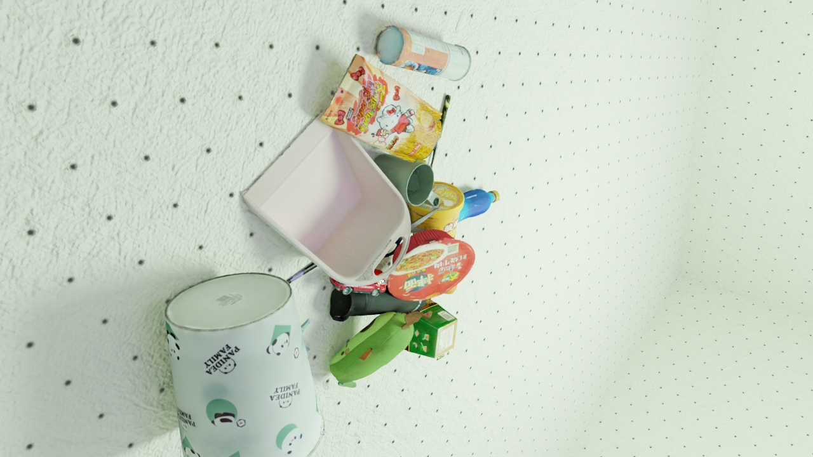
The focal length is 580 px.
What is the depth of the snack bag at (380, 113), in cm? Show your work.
Edge pixels: (338, 87), (437, 142)
Physical span ≈ 19.8 cm
Apparent span = √((437 - 338)² + (142 - 87)²) = 113 px
Distance from the camera = focal length · physical span / apparent span = 580 · 19.8 / 113 = 101.6 cm
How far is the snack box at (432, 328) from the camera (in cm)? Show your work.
Edge pixels: (439, 304), (423, 355)
Physical span ≈ 12.7 cm
Apparent span = √((439 - 423)² + (355 - 304)²) = 53 px
Distance from the camera = focal length · physical span / apparent span = 580 · 12.7 / 53 = 139.0 cm
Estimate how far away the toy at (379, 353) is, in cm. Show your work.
Edge pixels: (339, 384), (430, 311)
Physical span ≈ 23.9 cm
Apparent span = √((430 - 339)² + (384 - 311)²) = 117 px
Distance from the camera = focal length · physical span / apparent span = 580 · 23.9 / 117 = 118.5 cm
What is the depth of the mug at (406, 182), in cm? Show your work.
Edge pixels: (382, 153), (421, 204)
Physical span ≈ 12.7 cm
Apparent span = √((421 - 382)² + (204 - 153)²) = 64 px
Distance from the camera = focal length · physical span / apparent span = 580 · 12.7 / 64 = 115.1 cm
